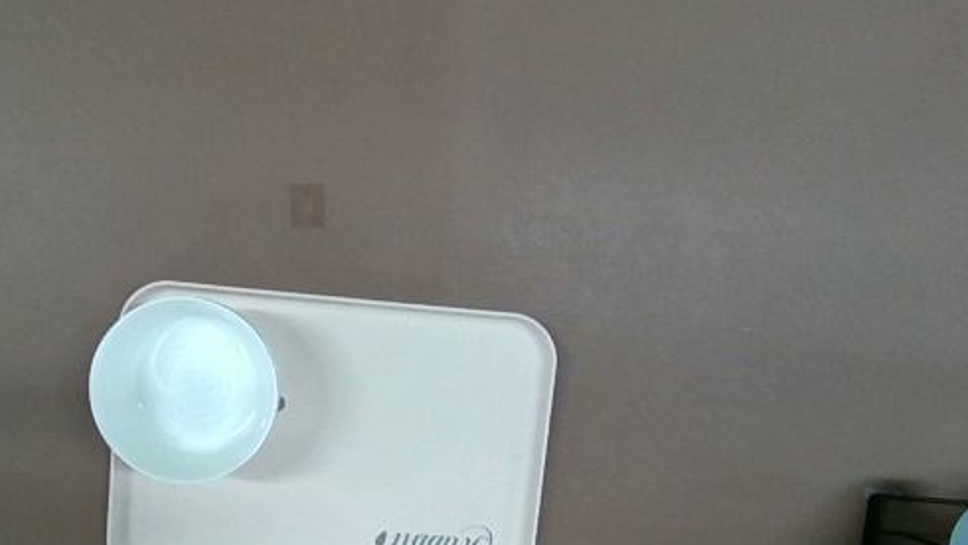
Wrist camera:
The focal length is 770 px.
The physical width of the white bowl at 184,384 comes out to 11.8 cm.
